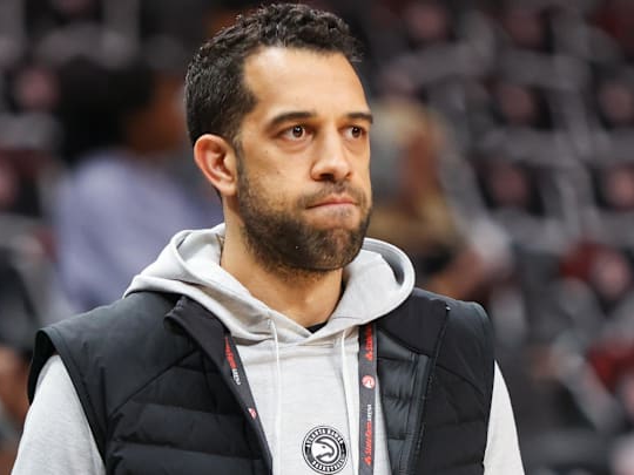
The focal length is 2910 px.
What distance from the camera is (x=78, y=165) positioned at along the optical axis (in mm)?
10692

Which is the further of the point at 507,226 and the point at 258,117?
the point at 507,226

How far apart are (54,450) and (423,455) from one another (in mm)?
597

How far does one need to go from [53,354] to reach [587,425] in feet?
23.1

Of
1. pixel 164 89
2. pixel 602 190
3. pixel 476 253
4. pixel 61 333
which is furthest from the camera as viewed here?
pixel 602 190

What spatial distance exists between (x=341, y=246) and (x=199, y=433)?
1.33 feet

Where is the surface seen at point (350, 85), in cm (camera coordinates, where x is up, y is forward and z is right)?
(25, 483, 6)

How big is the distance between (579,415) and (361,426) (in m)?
6.95

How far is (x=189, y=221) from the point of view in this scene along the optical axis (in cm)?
987

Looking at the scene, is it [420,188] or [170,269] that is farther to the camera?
[420,188]

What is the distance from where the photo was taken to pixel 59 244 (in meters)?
10.1

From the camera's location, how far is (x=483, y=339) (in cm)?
505

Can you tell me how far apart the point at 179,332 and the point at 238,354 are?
10cm

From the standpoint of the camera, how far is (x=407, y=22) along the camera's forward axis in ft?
48.9

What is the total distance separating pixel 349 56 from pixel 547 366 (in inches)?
271

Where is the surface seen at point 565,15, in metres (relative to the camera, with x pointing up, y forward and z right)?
(1.26, 16.58, 1.42)

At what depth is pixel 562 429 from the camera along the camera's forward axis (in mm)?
11270

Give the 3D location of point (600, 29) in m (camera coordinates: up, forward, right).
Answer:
(1.21, 16.93, 1.65)

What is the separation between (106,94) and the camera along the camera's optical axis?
397 inches

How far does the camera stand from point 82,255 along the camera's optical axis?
955 centimetres

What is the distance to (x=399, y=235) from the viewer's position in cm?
1197

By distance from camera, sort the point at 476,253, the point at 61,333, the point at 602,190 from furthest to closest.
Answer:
the point at 602,190
the point at 476,253
the point at 61,333

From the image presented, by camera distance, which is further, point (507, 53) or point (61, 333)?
point (507, 53)
